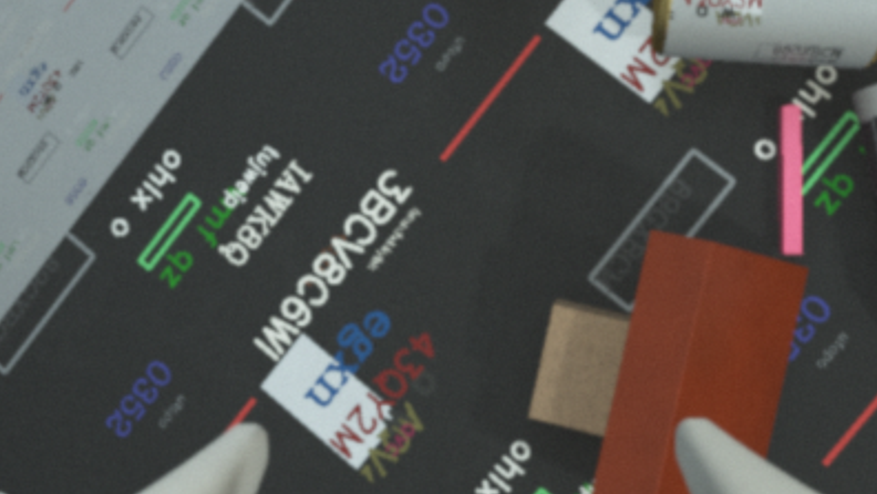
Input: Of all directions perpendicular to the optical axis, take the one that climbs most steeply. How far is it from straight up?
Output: 81 degrees
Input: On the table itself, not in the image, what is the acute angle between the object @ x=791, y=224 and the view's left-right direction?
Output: 90 degrees
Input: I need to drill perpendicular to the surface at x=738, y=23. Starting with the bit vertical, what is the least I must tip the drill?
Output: 44 degrees
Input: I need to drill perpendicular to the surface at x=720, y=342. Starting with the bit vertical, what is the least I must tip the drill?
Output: 52 degrees
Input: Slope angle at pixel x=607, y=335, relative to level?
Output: 0 degrees
